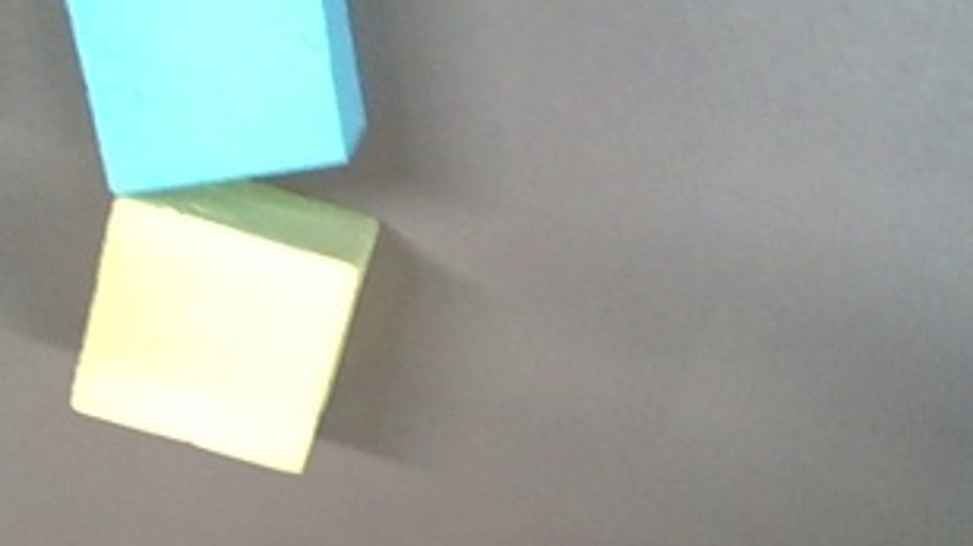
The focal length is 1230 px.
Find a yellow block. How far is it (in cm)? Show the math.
Pixel: (219, 329)
Opposite edges: (97, 278), (343, 349)
Span in the image = √((343 - 97)² + (349 - 278)²) = 256 px
Actual span ≈ 6.4 cm
Distance = focal length × actual span / span in the image = 1230 × 6.4 / 256 = 30.8 cm
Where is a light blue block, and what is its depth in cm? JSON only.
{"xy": [210, 45], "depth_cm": 28.5}
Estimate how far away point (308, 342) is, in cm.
30.8
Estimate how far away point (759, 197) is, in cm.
34.4
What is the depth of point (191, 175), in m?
0.30
